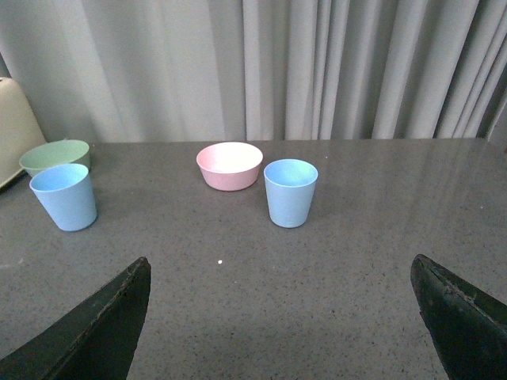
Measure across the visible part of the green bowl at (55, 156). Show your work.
Real span ≈ 12.7 cm
Edge pixels: (19, 162), (89, 152)
Span in pixels = √((89 − 19)² + (162 − 152)²) = 71 px
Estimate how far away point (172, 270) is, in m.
0.407
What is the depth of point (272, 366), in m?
0.303
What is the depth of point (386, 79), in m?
0.685
